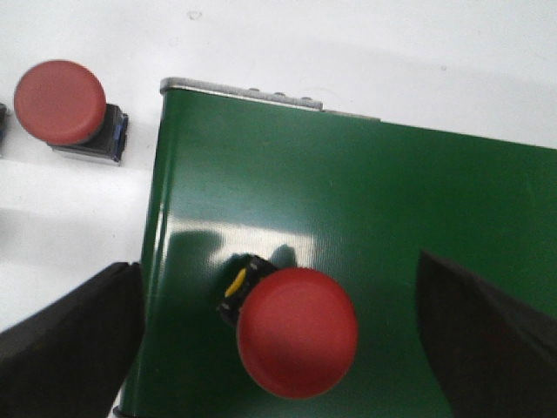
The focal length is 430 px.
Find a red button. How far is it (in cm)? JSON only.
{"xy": [297, 331], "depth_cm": 13.4}
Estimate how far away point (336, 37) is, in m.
0.302
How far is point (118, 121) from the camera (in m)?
0.241
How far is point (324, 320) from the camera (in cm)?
13.7
